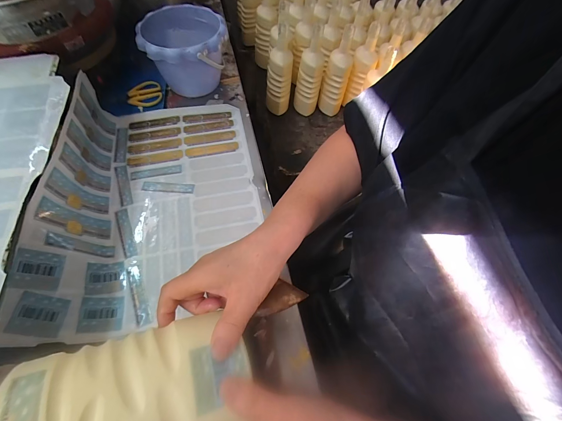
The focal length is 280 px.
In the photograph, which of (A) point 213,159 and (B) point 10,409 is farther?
(A) point 213,159

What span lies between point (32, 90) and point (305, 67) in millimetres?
633

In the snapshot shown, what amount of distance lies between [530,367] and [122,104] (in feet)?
2.122

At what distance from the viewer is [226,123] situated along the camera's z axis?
0.528m

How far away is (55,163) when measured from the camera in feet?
1.168

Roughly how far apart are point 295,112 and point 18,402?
3.001 ft

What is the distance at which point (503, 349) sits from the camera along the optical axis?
177 millimetres

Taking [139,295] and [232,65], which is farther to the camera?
[232,65]

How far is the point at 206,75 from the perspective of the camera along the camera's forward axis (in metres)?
0.509

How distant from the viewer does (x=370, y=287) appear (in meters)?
0.267

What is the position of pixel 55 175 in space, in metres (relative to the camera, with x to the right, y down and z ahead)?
(-0.294, -0.045, 0.356)

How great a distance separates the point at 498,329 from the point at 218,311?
0.226m

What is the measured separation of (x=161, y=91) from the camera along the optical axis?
544 millimetres

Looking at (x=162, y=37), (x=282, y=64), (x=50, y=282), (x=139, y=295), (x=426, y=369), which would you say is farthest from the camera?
(x=282, y=64)

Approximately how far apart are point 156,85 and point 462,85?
0.533m

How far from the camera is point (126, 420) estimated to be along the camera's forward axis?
0.193 meters

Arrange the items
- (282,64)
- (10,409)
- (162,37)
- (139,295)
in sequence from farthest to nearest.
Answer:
(282,64), (162,37), (139,295), (10,409)

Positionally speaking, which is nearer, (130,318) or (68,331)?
(68,331)

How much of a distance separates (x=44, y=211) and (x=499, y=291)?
465 millimetres

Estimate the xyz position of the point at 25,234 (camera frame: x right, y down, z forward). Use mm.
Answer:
(-290, 27, 311)

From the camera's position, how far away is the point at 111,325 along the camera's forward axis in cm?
34.2

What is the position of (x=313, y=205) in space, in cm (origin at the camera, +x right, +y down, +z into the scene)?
(3.5, -0.6, 30.0)

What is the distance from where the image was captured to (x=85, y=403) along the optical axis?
0.625 feet
